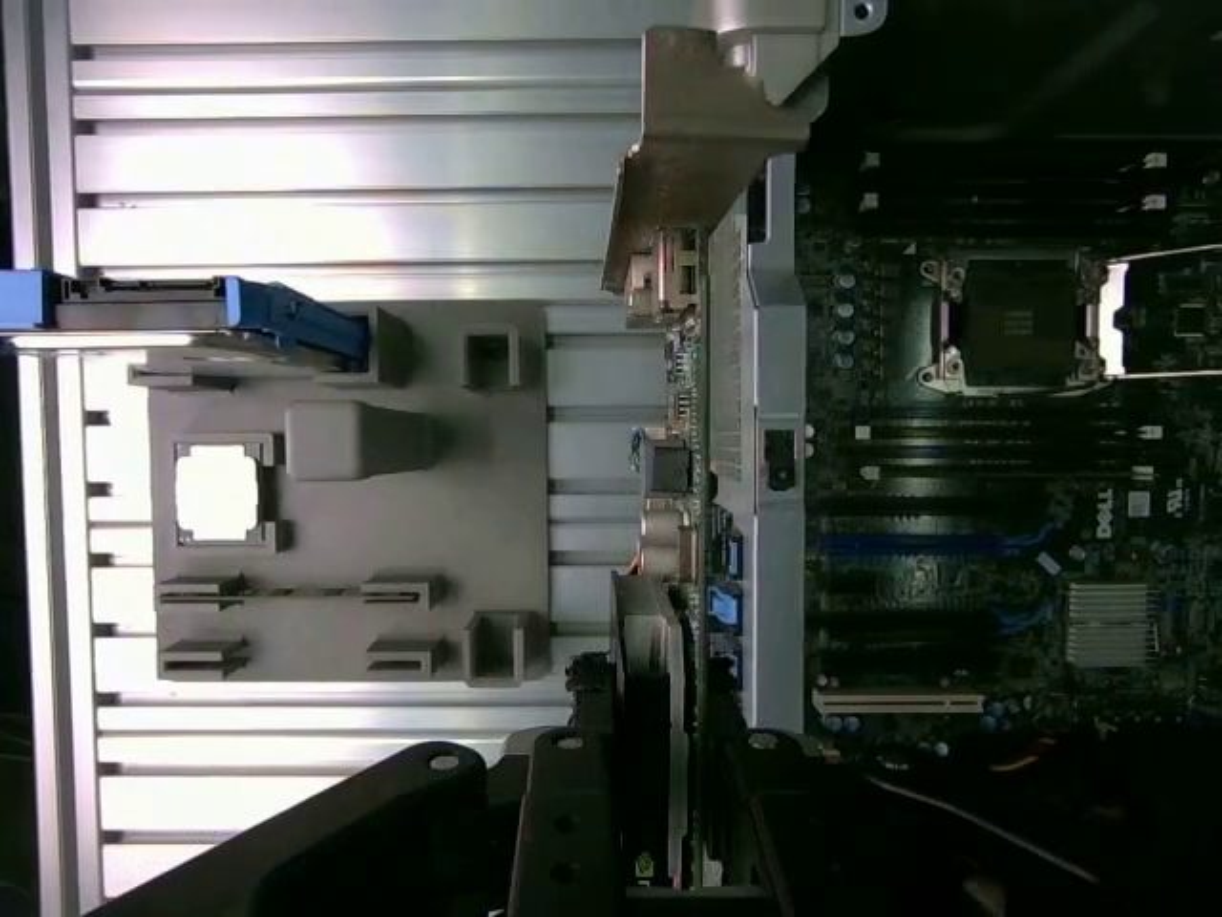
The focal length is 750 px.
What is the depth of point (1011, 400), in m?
0.391
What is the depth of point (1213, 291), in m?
0.389
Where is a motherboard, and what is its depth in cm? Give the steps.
Pixel: (1016, 358)
Edge pixels: (1009, 146), (1009, 728)
Size in the image = 728 - 146 = 582 px
True size ≈ 30.4 cm
Distance from the camera = focal length * true size / size in the image = 750 * 30.4 / 582 = 39.2 cm
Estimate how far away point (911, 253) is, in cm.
38.9
